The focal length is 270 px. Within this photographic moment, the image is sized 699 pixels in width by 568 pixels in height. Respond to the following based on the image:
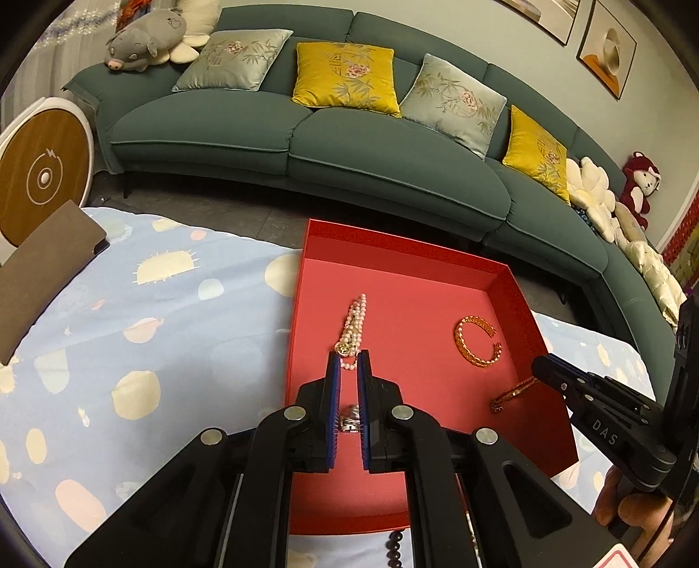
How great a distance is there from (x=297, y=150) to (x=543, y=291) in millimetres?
1282

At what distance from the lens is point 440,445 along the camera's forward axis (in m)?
0.060

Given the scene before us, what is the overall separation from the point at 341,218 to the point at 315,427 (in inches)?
39.99

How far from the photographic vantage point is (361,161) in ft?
2.203

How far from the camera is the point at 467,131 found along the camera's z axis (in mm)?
891

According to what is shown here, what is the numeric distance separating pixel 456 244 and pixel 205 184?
1.103m

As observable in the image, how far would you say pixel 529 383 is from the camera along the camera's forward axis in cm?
20.1

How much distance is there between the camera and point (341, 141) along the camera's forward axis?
661mm

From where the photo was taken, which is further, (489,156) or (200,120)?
(489,156)

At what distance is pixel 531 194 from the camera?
0.803 m

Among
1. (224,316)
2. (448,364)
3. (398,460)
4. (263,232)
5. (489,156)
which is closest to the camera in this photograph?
(398,460)

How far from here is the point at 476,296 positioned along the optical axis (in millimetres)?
312

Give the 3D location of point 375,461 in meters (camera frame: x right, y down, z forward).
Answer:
(0.007, 0.046, 0.063)

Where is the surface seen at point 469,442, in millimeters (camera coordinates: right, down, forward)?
(34, 43, 64)

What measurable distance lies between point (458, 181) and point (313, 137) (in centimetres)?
43.5

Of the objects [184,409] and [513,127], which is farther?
[513,127]

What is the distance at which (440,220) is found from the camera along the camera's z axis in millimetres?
819

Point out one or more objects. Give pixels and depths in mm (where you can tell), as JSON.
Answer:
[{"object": "silver watch", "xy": [351, 420], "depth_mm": 178}, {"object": "gold open bangle", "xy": [477, 341]}, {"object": "brown pouch", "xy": [44, 267]}, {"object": "red tray", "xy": [315, 245], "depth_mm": 263}, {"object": "pearl strand", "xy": [353, 328]}, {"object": "dark bead bracelet", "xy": [393, 546]}]
